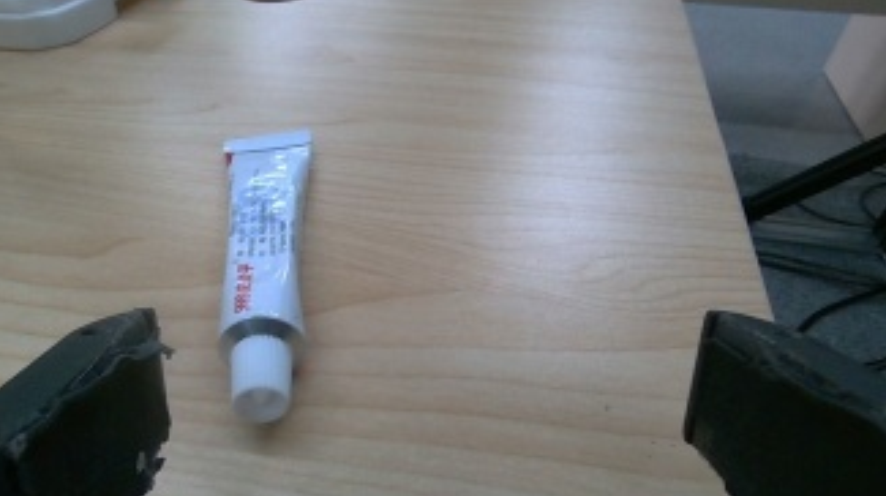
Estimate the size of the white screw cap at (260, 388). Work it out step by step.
True size ≈ 2.0 cm
Endpoints: (260, 336), (260, 421)
Size in the image = 421 − 336 = 85 px
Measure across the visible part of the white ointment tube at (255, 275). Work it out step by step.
True size ≈ 1.9 cm
Endpoints: (226, 275), (297, 277)
Size in the image = √((297 − 226)² + (277 − 275)²) = 71 px
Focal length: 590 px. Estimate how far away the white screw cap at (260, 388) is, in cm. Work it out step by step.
Depth = focal length × true size ÷ size in the image = 590 × 2.0 ÷ 85 = 13.9 cm
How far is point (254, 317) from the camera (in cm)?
14.6
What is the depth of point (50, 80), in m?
0.300
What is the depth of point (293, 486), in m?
0.136
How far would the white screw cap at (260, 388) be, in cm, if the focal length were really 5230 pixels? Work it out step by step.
Depth = focal length × true size ÷ size in the image = 5230 × 2.0 ÷ 85 = 123.1 cm
